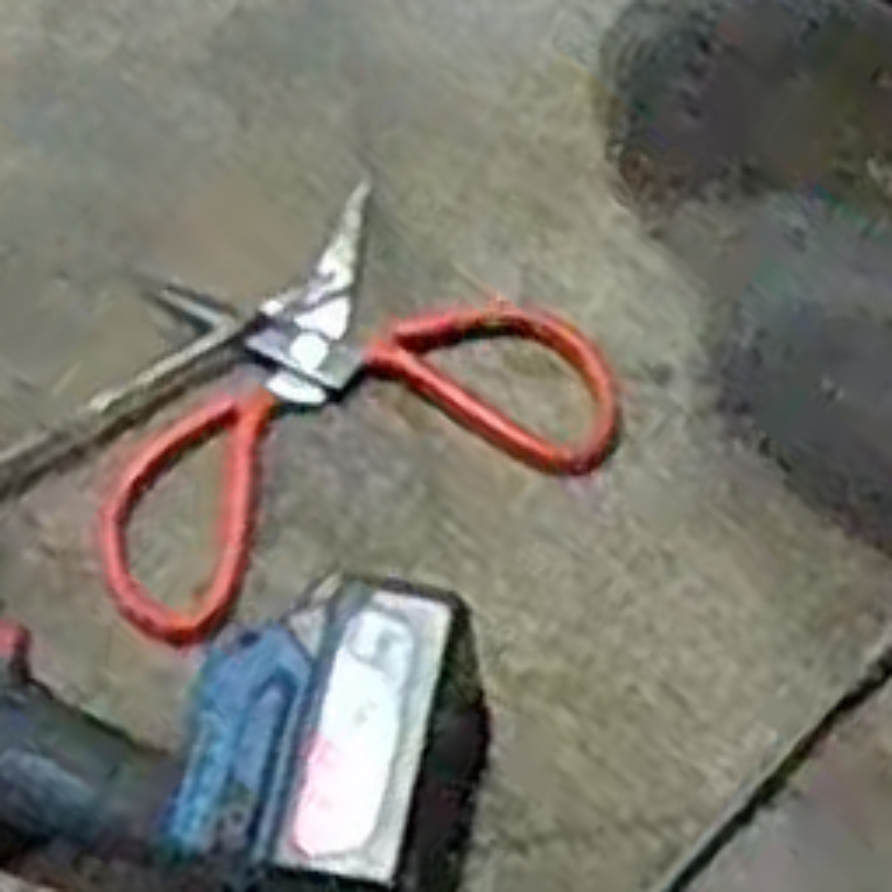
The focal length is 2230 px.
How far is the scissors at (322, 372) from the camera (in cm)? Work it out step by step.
Edge pixels: (154, 638), (516, 303)
Actual size across the line of sight ≈ 18.4 cm
Size in pixels = sqrt((516 - 154)^2 + (638 - 303)^2) = 493 px
Distance from the camera = focal length * actual size / size in pixels = 2230 * 18.4 / 493 = 83.2 cm
